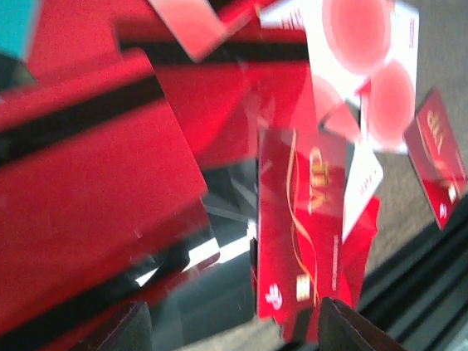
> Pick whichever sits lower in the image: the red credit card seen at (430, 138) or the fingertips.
the fingertips
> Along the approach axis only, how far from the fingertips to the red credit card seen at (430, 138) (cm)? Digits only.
14.2
